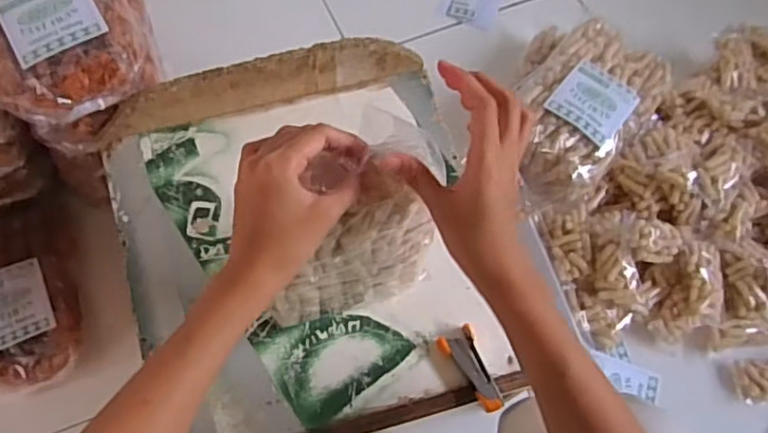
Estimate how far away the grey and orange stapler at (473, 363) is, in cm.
65.0
